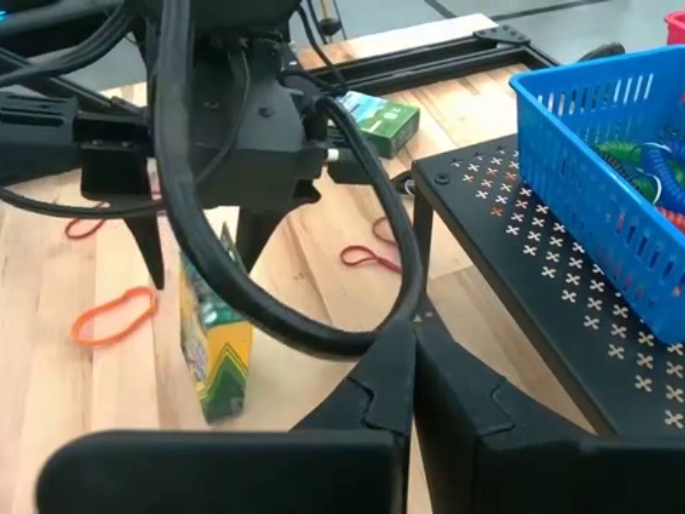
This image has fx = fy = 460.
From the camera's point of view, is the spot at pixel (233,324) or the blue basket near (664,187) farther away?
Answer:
the spot at pixel (233,324)
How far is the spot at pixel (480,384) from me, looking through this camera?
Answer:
around 7.1 cm
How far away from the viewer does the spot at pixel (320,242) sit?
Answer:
around 43.7 cm
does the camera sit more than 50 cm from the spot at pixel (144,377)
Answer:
nope
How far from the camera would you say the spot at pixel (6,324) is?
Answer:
around 40.5 cm
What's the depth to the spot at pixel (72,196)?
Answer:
around 51.7 cm
